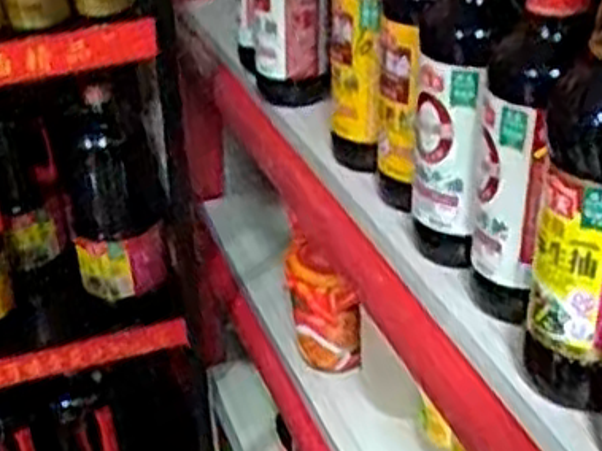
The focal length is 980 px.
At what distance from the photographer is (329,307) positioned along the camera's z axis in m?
1.040

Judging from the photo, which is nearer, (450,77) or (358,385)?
(450,77)

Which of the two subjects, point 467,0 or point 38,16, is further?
point 38,16

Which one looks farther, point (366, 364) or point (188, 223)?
point (188, 223)

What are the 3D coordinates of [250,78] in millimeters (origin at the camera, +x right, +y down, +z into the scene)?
(-54, -156, 1043)

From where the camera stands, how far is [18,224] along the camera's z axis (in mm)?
1220

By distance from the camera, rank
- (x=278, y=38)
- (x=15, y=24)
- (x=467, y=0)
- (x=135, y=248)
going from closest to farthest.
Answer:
(x=467, y=0) → (x=278, y=38) → (x=15, y=24) → (x=135, y=248)

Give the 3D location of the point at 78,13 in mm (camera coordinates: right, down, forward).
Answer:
(-240, -229, 1043)

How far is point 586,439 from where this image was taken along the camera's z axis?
0.596m

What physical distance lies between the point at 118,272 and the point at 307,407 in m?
0.289

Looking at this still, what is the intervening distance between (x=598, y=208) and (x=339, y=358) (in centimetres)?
57.3

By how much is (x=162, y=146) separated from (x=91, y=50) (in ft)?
0.623

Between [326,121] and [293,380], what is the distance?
1.503 ft

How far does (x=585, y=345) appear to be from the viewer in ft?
1.883

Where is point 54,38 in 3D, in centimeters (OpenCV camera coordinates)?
(-25.2, -19.2, 98.9)

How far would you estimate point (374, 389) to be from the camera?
106.2cm

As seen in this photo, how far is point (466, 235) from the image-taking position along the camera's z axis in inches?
27.69

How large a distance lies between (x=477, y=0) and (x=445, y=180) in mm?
125

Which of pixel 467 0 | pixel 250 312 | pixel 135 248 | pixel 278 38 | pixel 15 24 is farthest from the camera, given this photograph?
pixel 250 312

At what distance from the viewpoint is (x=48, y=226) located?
1.256 meters

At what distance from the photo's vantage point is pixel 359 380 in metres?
1.074

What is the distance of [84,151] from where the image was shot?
1.155 metres

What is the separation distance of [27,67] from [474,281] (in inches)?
20.85
